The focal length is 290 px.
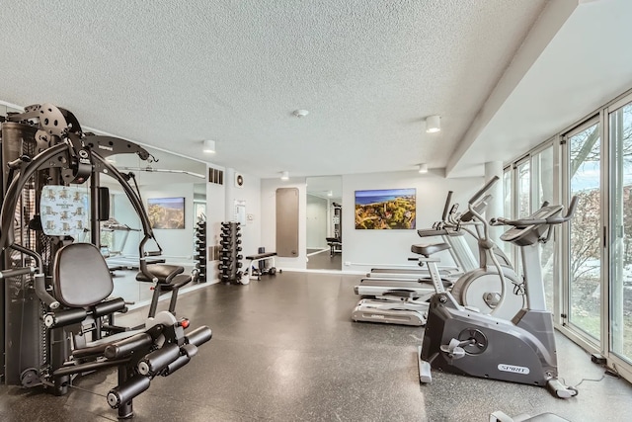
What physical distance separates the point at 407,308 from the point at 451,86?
276 cm

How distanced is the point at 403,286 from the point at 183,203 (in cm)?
420

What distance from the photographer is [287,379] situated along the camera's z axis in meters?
2.33

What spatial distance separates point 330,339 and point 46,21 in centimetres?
335

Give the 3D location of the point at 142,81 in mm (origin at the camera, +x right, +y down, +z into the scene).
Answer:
(-1439, -1074, 2412)

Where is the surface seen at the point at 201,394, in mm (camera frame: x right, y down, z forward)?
(-835, 1345, 2127)

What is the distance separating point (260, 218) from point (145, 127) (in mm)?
4561

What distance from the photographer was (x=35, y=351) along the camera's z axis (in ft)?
7.22

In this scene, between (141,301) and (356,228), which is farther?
(356,228)

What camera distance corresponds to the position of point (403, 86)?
2.51 meters

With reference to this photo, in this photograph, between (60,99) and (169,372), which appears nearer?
(169,372)

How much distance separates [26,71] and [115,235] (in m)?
2.72

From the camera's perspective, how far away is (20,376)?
2.14 metres

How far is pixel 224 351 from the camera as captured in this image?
9.30 feet

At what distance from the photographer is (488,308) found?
117 inches

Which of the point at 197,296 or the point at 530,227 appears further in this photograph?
the point at 197,296

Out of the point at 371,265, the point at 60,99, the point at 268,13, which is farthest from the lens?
the point at 371,265

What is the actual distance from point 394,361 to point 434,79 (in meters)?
2.47

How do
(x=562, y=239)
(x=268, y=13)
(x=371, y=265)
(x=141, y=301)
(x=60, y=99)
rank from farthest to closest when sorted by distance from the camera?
1. (x=371, y=265)
2. (x=141, y=301)
3. (x=562, y=239)
4. (x=60, y=99)
5. (x=268, y=13)

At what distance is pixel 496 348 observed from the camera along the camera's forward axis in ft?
7.47

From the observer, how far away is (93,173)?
2270 millimetres

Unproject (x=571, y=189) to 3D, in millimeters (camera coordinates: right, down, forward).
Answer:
(2763, -235, 3145)

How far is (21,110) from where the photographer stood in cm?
298
